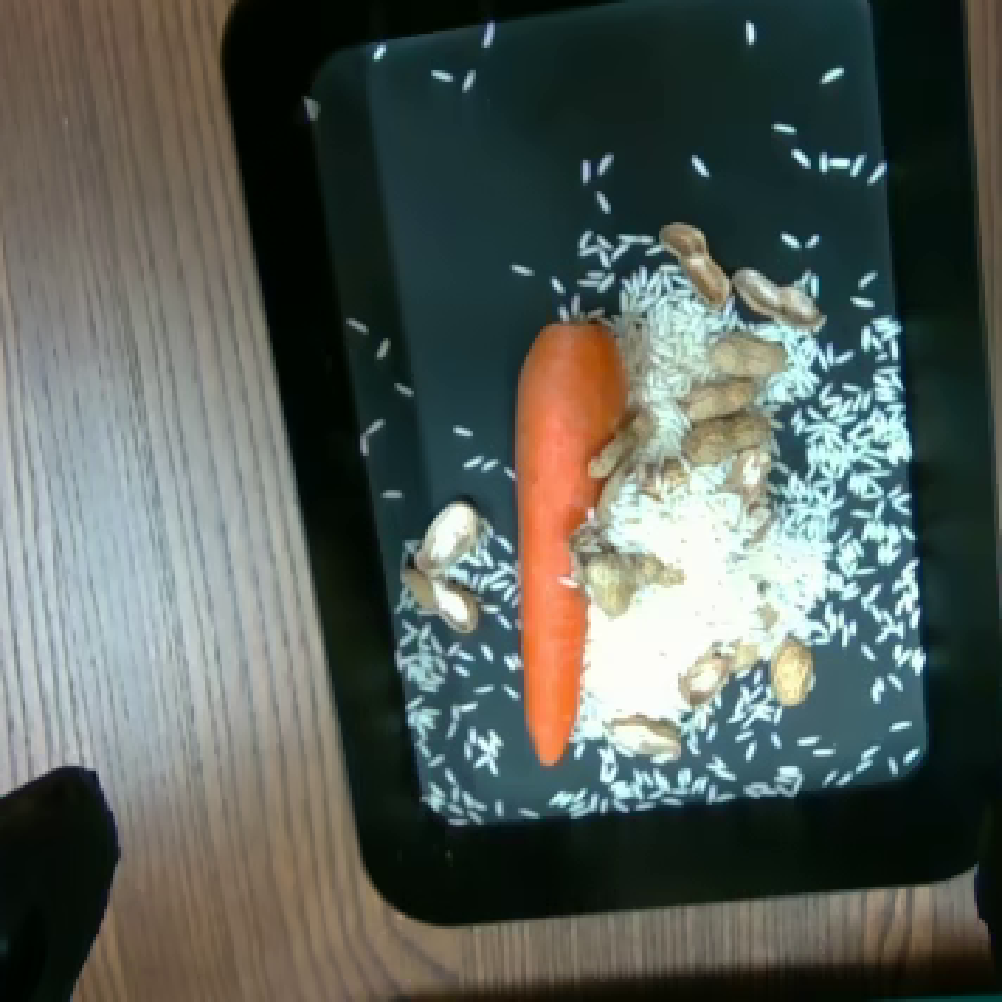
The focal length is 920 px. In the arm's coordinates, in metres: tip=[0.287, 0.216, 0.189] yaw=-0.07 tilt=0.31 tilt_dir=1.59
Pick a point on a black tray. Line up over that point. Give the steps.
Black tray: at (879, 834)
Where the gripper would land: (563, 533)
Offset right in the image ≈ 0.103 m
Offset up in the image ≈ -0.101 m
Image right, in the arm's axes = (cos(yaw), sin(yaw)) = (cos(-0.07), sin(-0.07)) = (0.998, -0.070)
Image up, in the arm's axes = (-sin(yaw), cos(yaw)) = (0.070, 0.998)
Move = offset right · image right + offset up · image up = 0.103 · (0.998, -0.070) + (-0.101) · (0.070, 0.998) = (0.096, -0.108) m
Goal = tip + move = (0.287, 0.216) + (0.096, -0.108) = (0.383, 0.108) m
Distance to move = √(0.096² + (-0.108)²) = 0.144 m
Lined up before the move (within 0.02 m)? 0.144 ≥ 0.02, so no
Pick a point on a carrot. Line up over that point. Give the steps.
Carrot: at (575, 378)
Where the gripper would land: (563, 533)
Offset right in the image ≈ 0.003 m
Offset up in the image ≈ 0.044 m
Image right, in the arm's axes = (cos(yaw), sin(yaw)) = (cos(-0.07), sin(-0.07)) = (0.998, -0.070)
Image up, in the arm's axes = (-sin(yaw), cos(yaw)) = (0.070, 0.998)
Move = offset right · image right + offset up · image up = 0.003 · (0.998, -0.070) + 0.044 · (0.070, 0.998) = (0.006, 0.044) m
Goal = tip + move = (0.287, 0.216) + (0.006, 0.044) = (0.293, 0.260) m
Distance to move = √(0.006² + 0.044²) = 0.044 m
Lined up before the move (within 0.02 m)? 0.044 ≥ 0.02, so no
